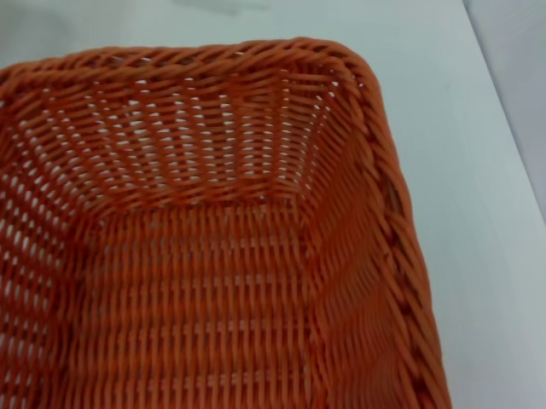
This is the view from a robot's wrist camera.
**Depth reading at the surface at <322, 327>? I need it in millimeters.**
322

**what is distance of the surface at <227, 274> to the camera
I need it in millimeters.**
348

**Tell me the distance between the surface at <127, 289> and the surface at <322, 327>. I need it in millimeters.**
129

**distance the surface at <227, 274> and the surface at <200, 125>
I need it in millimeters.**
101

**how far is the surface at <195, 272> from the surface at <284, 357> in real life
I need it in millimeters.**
83

